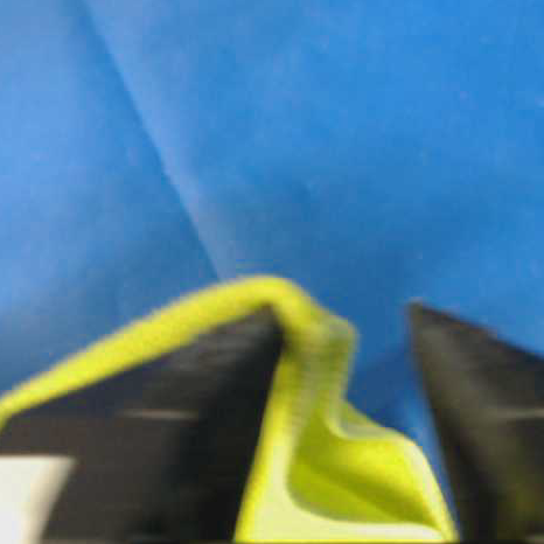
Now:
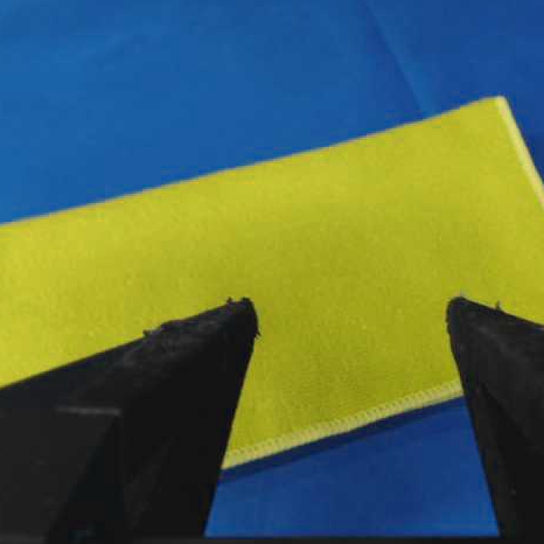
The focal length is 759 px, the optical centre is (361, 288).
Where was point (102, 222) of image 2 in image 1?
out of view
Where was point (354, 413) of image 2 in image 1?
out of view
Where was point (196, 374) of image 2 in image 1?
on the gripper
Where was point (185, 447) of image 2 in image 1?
on the gripper
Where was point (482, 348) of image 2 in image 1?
on the gripper
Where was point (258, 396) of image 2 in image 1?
out of view
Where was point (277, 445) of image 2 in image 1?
out of view
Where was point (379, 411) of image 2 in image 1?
out of view
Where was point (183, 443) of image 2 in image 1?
on the gripper
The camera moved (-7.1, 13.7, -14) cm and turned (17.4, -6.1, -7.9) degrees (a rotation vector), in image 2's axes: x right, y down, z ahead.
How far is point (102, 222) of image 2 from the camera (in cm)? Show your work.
Match in image 1: out of view, so can't triangulate
Depth ≈ 36.0 cm
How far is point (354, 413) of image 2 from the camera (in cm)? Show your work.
Match in image 1: out of view, so can't triangulate
Depth ≈ 30.8 cm
